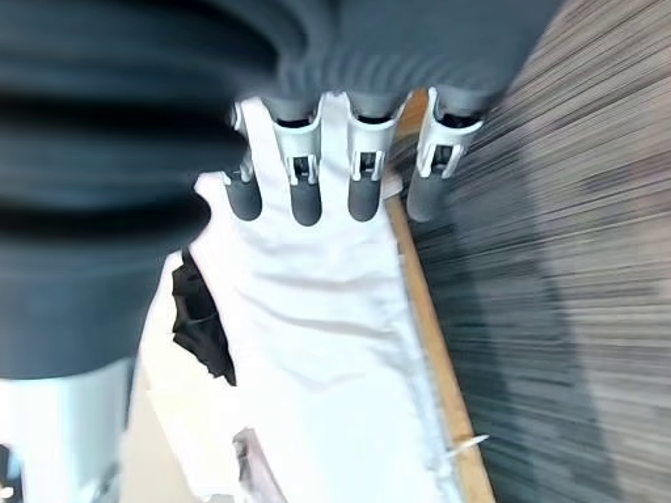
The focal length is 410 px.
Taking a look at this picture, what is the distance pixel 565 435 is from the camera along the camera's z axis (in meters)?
0.845

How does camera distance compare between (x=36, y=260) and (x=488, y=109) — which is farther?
(x=488, y=109)

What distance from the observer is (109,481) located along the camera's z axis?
4.43 inches

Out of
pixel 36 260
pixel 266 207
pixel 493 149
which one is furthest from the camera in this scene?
pixel 493 149

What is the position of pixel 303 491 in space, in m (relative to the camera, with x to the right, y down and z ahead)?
(-0.043, 0.326, 0.536)

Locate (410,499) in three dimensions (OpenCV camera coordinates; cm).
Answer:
(10.7, 35.4, 57.5)

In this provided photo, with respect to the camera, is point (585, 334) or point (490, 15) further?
point (585, 334)

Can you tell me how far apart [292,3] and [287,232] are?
18.17 inches

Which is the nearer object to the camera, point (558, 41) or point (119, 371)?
point (119, 371)

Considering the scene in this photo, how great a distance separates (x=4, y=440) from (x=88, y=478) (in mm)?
22

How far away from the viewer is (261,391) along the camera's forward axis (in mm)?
519

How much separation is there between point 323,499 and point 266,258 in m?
0.335

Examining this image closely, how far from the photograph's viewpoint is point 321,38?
74 mm

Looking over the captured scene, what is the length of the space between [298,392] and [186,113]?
0.509 meters

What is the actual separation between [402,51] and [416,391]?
573 millimetres

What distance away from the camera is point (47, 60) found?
0.049 m

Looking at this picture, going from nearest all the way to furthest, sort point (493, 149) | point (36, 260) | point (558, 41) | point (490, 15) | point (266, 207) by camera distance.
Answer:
point (36, 260) < point (490, 15) < point (266, 207) < point (558, 41) < point (493, 149)

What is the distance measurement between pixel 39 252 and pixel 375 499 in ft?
2.033

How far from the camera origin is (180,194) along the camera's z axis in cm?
7.2

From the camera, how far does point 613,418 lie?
74.7 cm

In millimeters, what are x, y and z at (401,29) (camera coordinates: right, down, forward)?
(12, -40, 80)

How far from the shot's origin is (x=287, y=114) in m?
0.124

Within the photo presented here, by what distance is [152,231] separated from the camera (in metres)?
0.069
